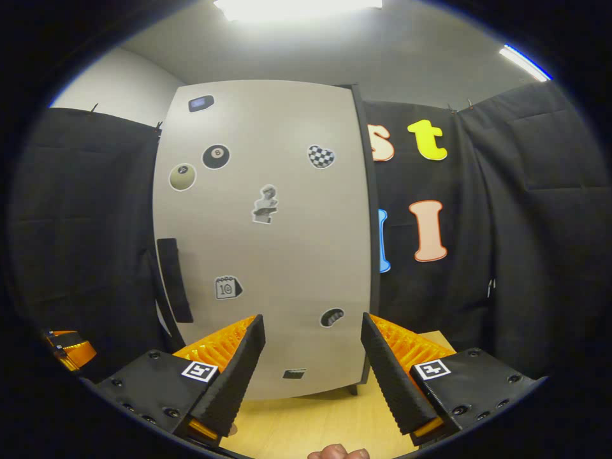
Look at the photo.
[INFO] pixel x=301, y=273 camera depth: 12 in
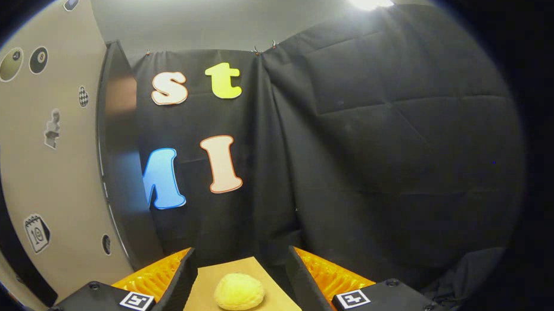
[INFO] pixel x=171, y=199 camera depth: 29 in
